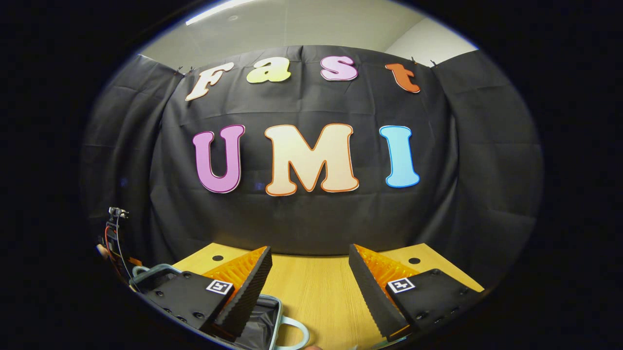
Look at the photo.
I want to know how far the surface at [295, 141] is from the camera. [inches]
23.5
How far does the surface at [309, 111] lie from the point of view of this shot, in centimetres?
60.7
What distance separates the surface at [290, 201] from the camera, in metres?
0.606
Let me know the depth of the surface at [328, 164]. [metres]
0.612
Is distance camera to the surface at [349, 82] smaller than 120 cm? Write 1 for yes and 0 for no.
1
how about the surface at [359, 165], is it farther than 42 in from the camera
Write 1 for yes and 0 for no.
0
